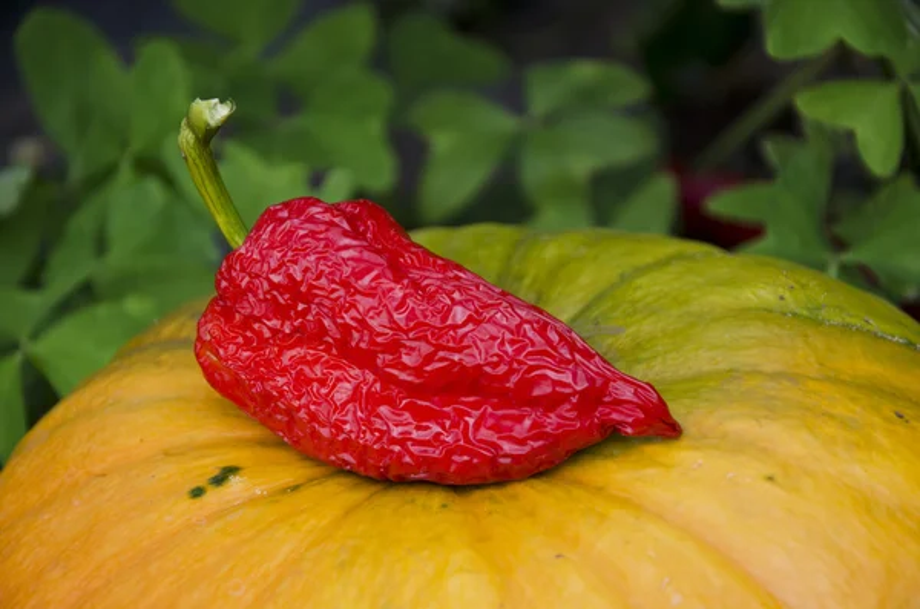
* **the dried red chili at (405, 355) width across (cm):** 4.4
* **distance camera to the dried red chili at (405, 355) (cm):** 34.7
* **true width of the pepper stem at (207, 167) (cm):** 0.6
